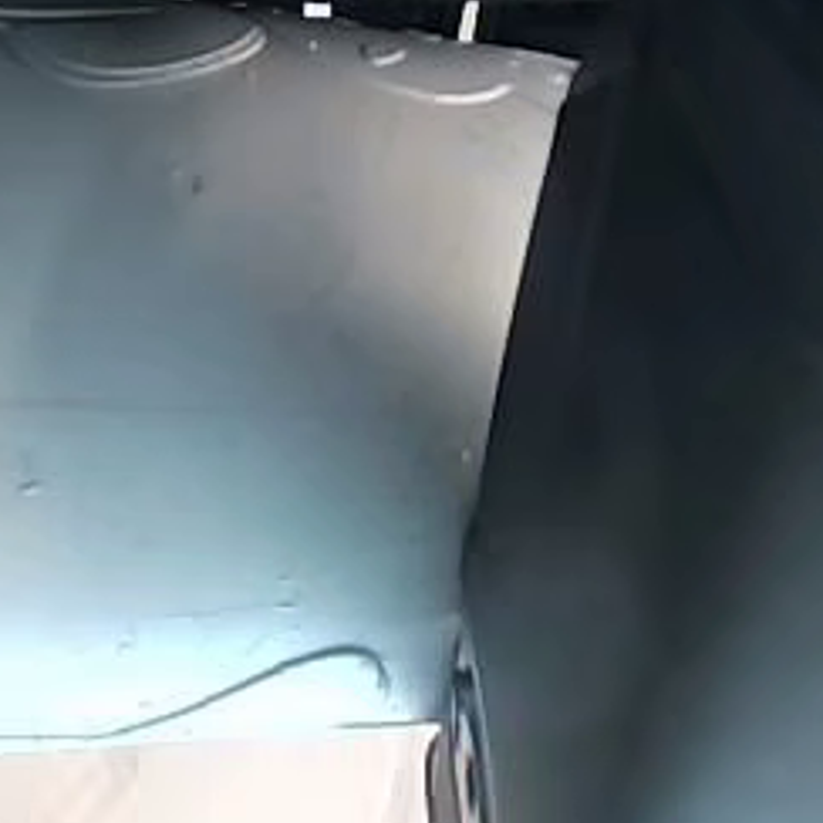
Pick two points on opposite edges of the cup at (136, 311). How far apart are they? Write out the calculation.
Actual span ≈ 5.5 cm
Edge pixels: (79, 744), (177, 1)
Span in the image = sqrt((177 - 79)^2 + (744 - 1)^2) = 749 px
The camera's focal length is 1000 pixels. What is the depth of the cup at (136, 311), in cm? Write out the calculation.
Distance from the camera = focal length * actual span / span in the image = 1000 * 5.5 / 749 = 7.3 cm
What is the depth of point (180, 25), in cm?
7.7
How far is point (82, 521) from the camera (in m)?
0.070
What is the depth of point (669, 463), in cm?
5.0
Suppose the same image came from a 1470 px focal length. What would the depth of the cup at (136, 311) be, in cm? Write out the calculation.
Distance from the camera = focal length * actual span / span in the image = 1470 * 5.5 / 749 = 10.8 cm
